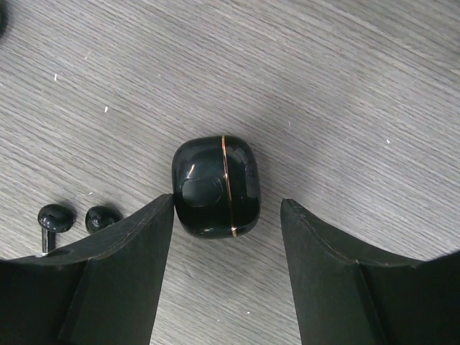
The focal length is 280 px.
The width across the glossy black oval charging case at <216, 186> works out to 42 mm.
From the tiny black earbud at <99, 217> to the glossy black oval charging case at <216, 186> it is 71 mm.
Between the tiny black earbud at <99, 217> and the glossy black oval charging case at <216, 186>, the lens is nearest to the glossy black oval charging case.
